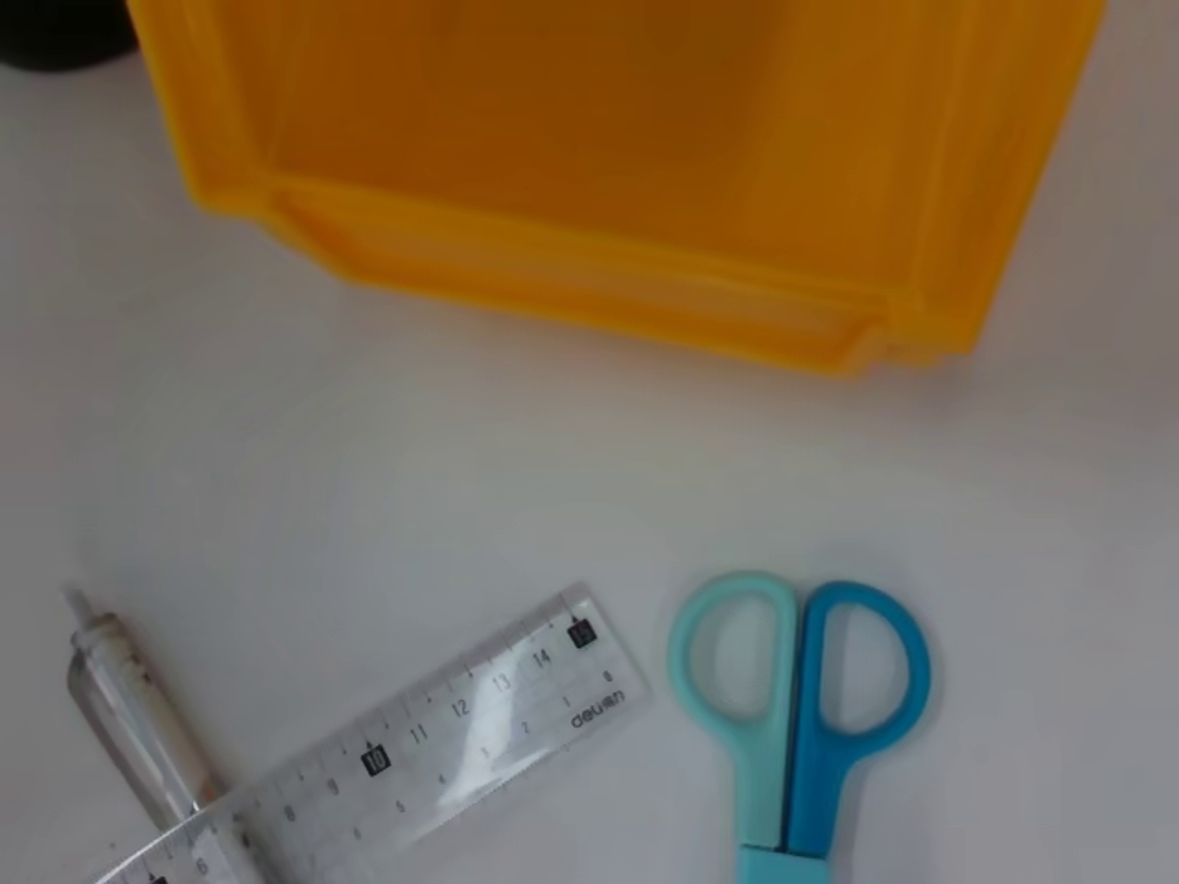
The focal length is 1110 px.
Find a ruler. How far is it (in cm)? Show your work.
Location: (328, 818)
Edge pixels: (341, 730), (409, 843)
Size in pixels = sqrt((409 - 341)^2 + (843 - 730)^2) = 132 px
Physical size: about 2.8 cm
Distance = focal length * physical size / size in pixels = 1110 * 2.8 / 132 = 23.5 cm
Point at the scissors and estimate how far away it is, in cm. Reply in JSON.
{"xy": [787, 768], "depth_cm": 23.1}
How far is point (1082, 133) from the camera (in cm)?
25.3
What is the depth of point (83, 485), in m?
0.260
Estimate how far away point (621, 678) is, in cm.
24.0
